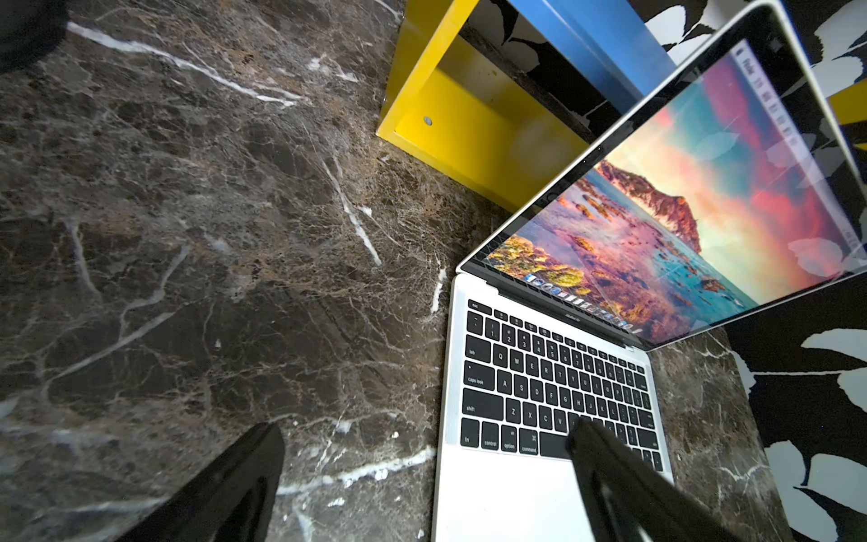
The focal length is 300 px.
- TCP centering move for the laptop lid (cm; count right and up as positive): [+19.1, +1.8]
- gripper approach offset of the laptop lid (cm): 13.9
